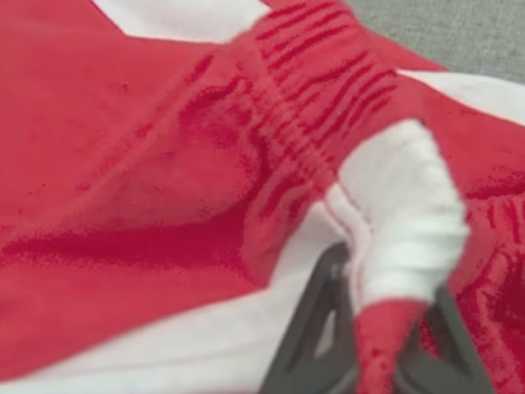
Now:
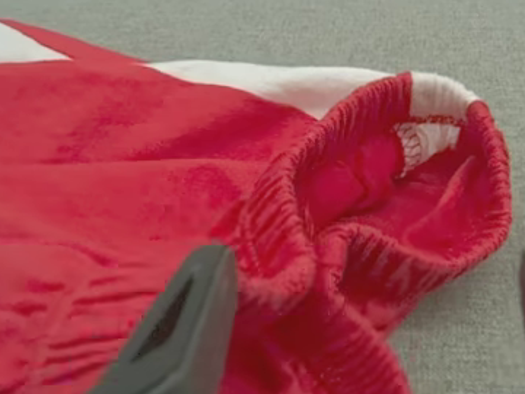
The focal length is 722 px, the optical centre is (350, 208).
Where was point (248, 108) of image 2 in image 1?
out of view
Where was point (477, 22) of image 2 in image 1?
out of view
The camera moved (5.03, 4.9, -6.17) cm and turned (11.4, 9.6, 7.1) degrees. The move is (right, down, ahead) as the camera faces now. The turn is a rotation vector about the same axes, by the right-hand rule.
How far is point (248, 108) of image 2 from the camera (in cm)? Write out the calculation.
In image 1: out of view, so can't triangulate
Depth ≈ 22.2 cm
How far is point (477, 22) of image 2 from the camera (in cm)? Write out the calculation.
In image 1: out of view, so can't triangulate
Depth ≈ 32.4 cm
